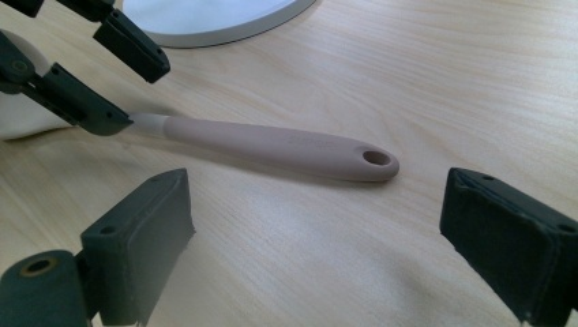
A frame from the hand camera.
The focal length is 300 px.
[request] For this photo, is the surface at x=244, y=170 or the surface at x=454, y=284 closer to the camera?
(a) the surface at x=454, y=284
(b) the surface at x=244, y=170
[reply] (a)
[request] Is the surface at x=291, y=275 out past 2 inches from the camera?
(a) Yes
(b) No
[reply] (a)
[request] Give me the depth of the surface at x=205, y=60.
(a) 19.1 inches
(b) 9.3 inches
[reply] (b)
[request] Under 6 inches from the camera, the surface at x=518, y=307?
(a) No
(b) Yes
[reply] (b)
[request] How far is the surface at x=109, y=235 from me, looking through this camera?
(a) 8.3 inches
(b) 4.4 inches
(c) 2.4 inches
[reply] (c)
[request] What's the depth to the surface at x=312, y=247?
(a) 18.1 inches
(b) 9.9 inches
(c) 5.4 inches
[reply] (c)
